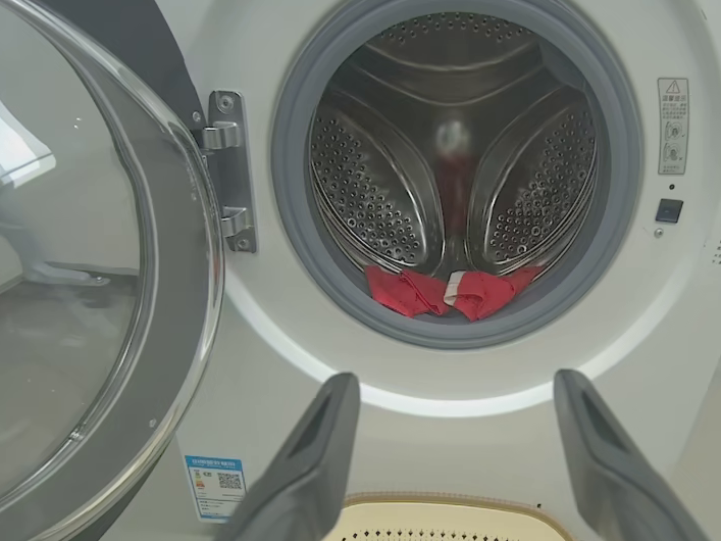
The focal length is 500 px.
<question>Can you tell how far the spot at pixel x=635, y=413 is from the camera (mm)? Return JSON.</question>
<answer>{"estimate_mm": 470}</answer>
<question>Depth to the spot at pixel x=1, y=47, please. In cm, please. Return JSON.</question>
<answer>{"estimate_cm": 23.4}</answer>
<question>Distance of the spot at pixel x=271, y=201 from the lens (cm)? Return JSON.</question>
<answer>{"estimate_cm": 46.2}</answer>
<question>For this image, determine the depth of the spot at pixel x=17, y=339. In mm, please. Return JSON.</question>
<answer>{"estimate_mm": 291}</answer>
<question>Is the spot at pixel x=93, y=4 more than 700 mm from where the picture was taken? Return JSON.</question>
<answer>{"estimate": false}</answer>
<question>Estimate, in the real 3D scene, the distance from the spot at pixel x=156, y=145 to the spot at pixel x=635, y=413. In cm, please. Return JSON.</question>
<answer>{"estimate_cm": 48.0}</answer>
